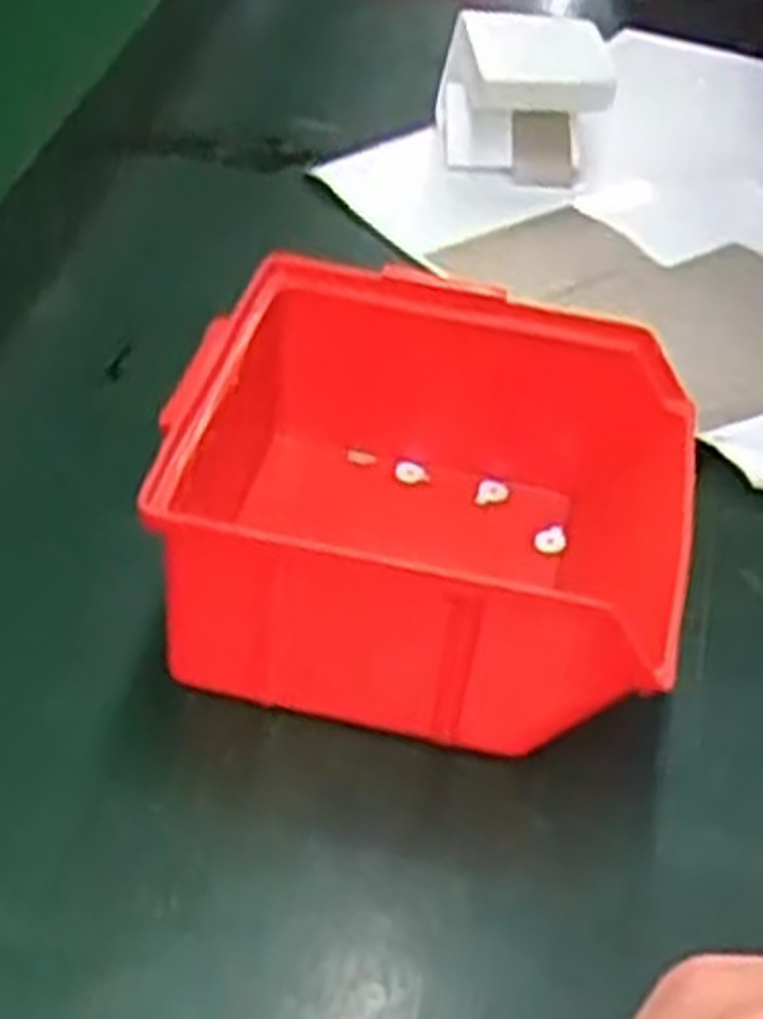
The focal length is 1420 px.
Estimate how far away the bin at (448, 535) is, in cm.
38.9
